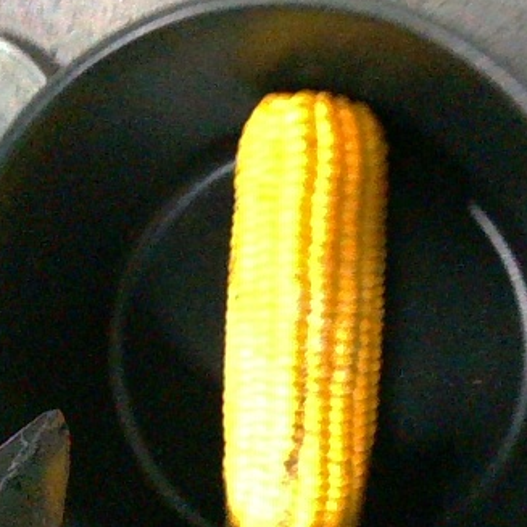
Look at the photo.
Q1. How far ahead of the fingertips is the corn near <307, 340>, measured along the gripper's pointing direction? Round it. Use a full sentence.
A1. The gripper's remaining advance to be level with the corn near <307, 340> is 7 cm.

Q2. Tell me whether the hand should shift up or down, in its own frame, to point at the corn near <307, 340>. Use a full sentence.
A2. To aim directly at the corn near <307, 340>, the end effector must shift, in its own frame, down.

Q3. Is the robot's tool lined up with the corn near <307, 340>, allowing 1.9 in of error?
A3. yes

